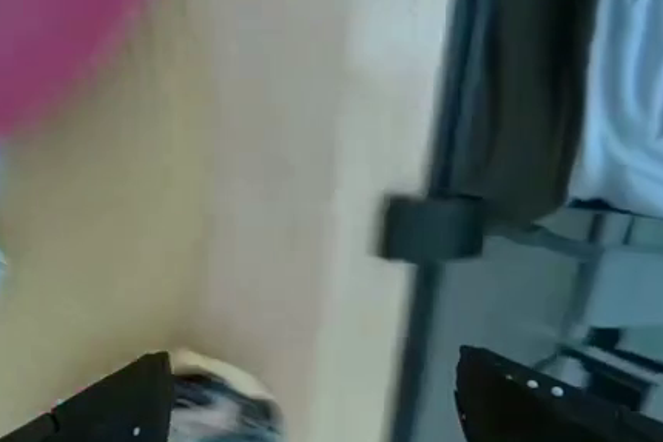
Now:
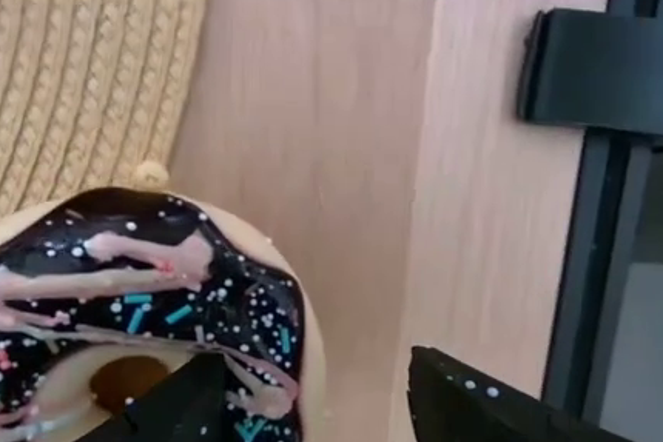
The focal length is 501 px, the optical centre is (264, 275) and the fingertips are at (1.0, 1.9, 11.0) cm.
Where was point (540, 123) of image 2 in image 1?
[393, 259]
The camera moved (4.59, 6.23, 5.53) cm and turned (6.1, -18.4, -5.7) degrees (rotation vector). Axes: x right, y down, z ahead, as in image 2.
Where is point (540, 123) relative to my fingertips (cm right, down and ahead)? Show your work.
In image 1: (393, 259)
Lens distortion: small
Without the rotation = (393, 259) rotated by (-6.1, 18.4, 5.7) degrees = (586, 338)
Disparity in y = 338 - 123 = 215 px
Pixels from centre = 338 - 275 = 63 px
Depth = (focal length * move down - pixels from centre * move ahead) / disparity = (501 * 6.23 - 63 * 5.53) / 215 = (3121.23 - 348.39) / 215 = 2772.84 / 215 = 12.9 cm
Right of the camera = (x - centre x) * depth / focal length = (540 - 264) * 12.9 / 501 = 7.1 cm
Down from the camera = (y - centre y) * depth / focal length = (123 - 275) * 12.9 / 501 = -3.9 cm
From the fingertips = (right, down, depth) - fingertips = (7.1, -3.9, 12.9) - (1.0, 1.9, 11.0) = (6.1, -5.8, 1.9) cm
If I closed now, would that point be between the fingertips? no
